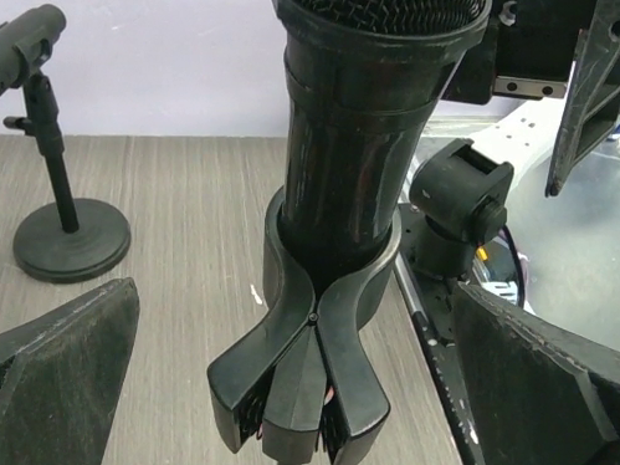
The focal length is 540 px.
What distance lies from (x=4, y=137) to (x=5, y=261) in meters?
0.23

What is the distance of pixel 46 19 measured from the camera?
420 millimetres

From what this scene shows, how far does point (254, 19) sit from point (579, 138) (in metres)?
0.51

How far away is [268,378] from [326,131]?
70mm

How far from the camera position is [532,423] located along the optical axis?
9.8 cm

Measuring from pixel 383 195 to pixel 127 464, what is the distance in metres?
0.35

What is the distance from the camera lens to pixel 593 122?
28.0cm

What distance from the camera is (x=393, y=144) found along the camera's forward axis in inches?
5.35

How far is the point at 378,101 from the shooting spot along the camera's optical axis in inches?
4.80

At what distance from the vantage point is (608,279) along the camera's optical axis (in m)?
0.62

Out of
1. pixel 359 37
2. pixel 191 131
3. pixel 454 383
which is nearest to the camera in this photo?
pixel 359 37

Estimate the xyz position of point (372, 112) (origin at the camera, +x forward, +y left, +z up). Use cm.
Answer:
(12.5, -1.4, 2.8)

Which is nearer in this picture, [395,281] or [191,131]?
[395,281]

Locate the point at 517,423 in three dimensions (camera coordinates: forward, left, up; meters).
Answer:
(0.104, -0.040, -0.037)

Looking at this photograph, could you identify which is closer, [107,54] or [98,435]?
[98,435]

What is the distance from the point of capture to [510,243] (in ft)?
2.03

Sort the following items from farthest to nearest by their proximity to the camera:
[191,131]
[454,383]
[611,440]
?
[191,131], [454,383], [611,440]

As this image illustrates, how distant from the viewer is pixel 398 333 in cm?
52.6

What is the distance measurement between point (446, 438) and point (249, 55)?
52.1 centimetres

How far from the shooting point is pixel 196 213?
61.9cm

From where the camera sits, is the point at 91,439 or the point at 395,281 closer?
the point at 91,439

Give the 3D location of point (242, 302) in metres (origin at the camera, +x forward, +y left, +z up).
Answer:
(0.531, 0.066, -0.069)

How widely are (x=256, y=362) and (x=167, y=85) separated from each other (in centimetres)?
63.8
